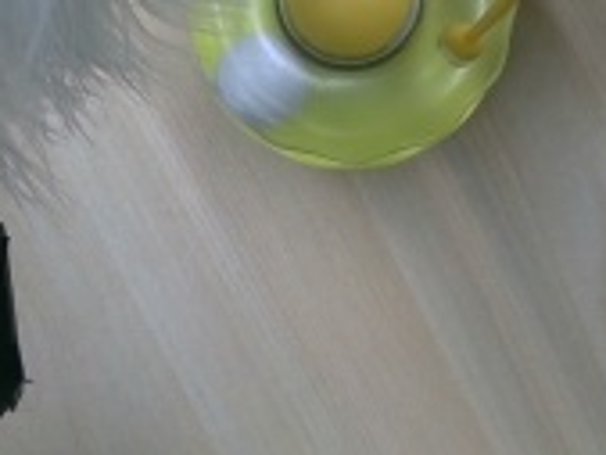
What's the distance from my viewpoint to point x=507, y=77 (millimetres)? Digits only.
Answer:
248
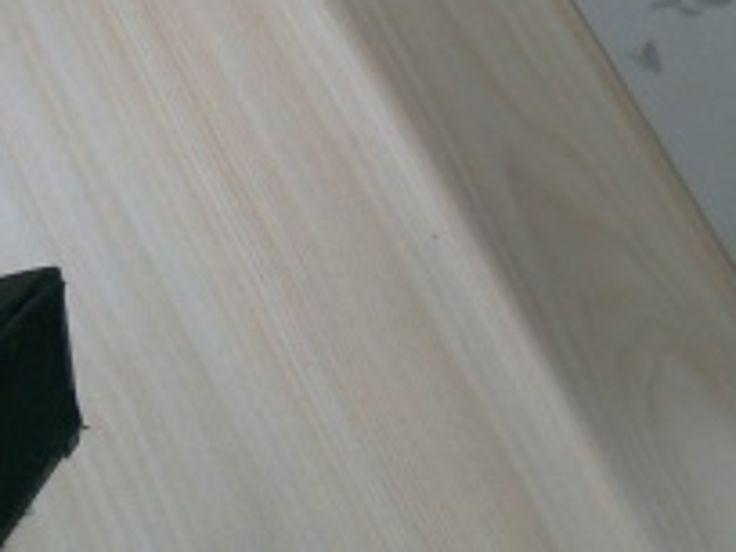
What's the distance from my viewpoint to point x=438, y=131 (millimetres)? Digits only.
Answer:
296
